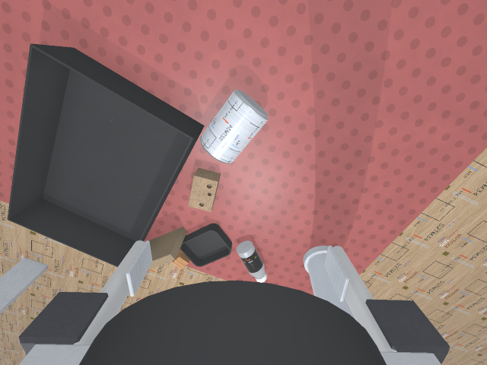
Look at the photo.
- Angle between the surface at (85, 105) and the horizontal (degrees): 0 degrees
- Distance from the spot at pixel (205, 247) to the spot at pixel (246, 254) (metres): 0.117 meters
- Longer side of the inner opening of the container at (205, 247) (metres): 0.104 meters
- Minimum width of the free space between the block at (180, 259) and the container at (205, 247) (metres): 0.008 meters
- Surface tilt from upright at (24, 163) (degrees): 0 degrees
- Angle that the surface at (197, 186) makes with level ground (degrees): 0 degrees
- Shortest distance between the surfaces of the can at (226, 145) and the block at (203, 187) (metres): 0.050 meters
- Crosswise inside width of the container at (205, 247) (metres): 0.080 meters
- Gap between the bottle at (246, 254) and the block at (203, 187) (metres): 0.130 meters
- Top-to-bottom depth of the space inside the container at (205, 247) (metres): 0.024 meters
